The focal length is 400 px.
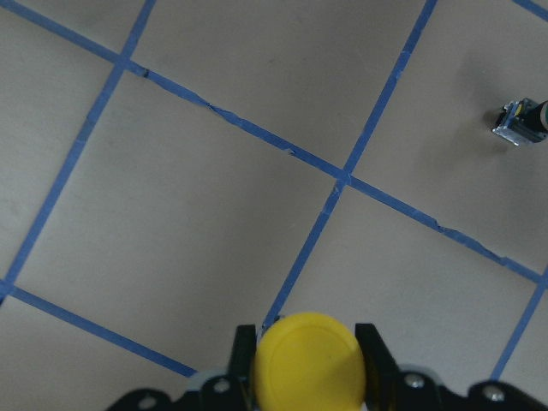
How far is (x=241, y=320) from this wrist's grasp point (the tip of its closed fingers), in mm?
246

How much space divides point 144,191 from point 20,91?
0.479ft

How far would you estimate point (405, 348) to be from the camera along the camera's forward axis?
0.408 meters

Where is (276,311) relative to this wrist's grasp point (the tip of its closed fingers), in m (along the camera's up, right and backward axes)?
(-0.048, -0.011, -0.236)

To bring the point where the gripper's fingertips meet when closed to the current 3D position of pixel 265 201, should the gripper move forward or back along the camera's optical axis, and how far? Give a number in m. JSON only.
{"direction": "forward", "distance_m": 0.230}

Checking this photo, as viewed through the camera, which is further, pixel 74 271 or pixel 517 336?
pixel 517 336

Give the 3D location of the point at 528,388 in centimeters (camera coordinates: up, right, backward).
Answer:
(-19.4, 26.8, -41.9)

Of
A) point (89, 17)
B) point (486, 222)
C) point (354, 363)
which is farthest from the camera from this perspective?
point (486, 222)

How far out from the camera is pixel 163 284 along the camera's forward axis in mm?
387

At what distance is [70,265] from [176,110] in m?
0.179

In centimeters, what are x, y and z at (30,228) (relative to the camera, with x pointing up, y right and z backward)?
(-2.1, -23.2, -37.6)

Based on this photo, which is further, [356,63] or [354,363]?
[356,63]

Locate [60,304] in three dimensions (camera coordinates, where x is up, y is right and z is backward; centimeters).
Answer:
(-9.5, -20.7, -38.2)

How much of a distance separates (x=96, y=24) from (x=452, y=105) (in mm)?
352

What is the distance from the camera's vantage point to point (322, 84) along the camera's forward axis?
38.8 cm

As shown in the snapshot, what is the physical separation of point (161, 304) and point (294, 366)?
279 mm

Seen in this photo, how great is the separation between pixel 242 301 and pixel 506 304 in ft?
0.898

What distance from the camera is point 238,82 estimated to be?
38.2 centimetres

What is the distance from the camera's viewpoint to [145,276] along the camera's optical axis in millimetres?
386

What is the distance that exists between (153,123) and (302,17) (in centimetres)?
17.6

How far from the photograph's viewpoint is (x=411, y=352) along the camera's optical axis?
40.9 cm

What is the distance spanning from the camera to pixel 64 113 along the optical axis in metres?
0.373

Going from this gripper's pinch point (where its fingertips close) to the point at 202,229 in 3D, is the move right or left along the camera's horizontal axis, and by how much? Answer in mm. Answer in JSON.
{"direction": "left", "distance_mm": 83}

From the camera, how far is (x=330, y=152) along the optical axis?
15.44 inches

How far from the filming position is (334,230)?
0.397m

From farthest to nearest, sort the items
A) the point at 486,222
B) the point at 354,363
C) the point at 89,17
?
the point at 486,222, the point at 89,17, the point at 354,363
